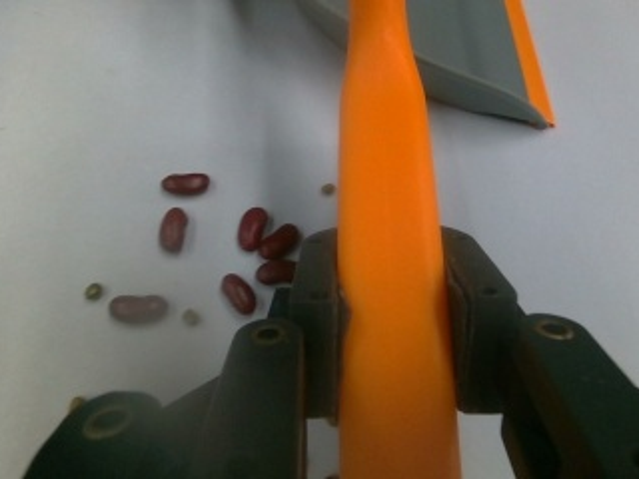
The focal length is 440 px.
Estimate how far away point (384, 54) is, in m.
0.090
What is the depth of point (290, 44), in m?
0.195
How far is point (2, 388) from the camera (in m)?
0.121
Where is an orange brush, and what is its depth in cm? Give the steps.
Position in the image: (388, 248)
Endpoints: (337, 242), (439, 238)
Span in the image = √((439 − 337)² + (242 − 238)²) = 102 px
Real span ≈ 2.0 cm
Depth = focal length × real span ÷ span in the image = 440 × 2.0 ÷ 102 = 8.6 cm
